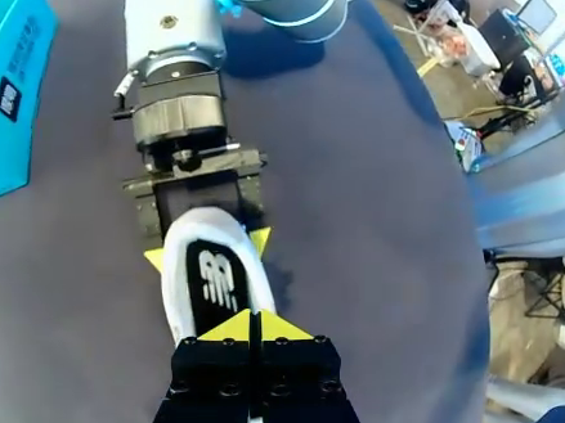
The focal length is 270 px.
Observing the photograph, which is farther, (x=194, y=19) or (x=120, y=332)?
(x=120, y=332)

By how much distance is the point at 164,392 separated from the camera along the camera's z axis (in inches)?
9.47

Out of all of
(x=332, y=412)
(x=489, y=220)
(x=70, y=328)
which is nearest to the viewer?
(x=332, y=412)

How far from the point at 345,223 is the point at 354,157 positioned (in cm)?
8.7

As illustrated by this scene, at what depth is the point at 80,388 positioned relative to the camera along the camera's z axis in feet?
0.70

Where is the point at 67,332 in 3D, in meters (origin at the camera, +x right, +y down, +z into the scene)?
(-0.255, 0.150, 0.228)

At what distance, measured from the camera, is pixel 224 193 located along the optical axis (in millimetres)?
299

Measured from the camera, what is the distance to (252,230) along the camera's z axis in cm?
24.7

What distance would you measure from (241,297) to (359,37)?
1.460 ft

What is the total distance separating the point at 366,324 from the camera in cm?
30.0

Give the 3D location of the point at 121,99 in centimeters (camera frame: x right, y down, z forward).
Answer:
(-15.3, -10.9, 21.3)

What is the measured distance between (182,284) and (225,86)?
10.05 inches

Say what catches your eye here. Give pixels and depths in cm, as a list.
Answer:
- shoe (183, 297): 19.9 cm
- dark insole (218, 282): 24.1 cm

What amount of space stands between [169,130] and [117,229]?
172mm

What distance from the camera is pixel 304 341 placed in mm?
89

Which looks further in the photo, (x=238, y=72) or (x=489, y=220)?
(x=489, y=220)

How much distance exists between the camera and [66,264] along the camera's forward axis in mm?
245

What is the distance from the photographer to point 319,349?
3.32 inches
